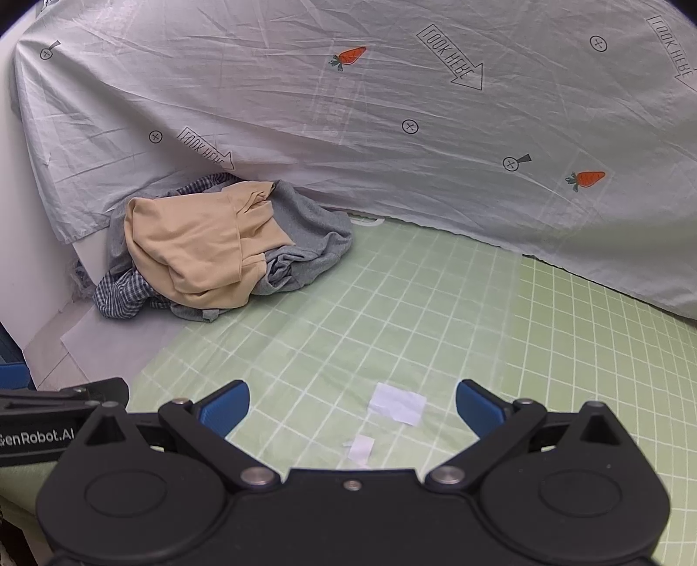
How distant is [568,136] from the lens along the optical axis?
0.401 m

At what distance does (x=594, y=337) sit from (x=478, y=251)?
261 millimetres

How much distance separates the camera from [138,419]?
72 mm

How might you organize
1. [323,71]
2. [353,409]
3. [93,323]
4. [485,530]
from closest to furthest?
[485,530] → [353,409] → [93,323] → [323,71]

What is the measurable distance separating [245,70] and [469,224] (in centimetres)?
53.5

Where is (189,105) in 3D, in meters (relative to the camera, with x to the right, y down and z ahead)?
(-0.323, -0.382, 0.481)

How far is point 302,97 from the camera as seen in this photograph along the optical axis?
52.5 cm

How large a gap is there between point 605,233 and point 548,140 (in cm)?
19.4

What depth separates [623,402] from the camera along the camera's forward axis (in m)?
0.308

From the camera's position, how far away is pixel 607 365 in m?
0.358

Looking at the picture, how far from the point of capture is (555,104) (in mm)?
378

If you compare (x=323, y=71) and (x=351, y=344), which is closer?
(x=351, y=344)

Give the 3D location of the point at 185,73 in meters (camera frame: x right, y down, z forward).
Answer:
(-0.326, -0.437, 0.439)

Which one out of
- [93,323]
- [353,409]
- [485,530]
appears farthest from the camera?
[93,323]

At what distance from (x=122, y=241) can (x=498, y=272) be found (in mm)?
654

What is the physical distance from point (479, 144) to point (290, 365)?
1.554ft

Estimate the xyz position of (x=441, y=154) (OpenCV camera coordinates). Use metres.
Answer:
(0.155, -0.270, 0.533)

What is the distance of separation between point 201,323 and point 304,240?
234 millimetres

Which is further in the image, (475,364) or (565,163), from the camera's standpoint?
(565,163)

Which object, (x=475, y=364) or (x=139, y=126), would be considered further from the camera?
(x=139, y=126)

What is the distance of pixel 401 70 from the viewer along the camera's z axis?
1.502 ft

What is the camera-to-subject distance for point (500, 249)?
1.840ft

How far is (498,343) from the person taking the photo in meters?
0.401
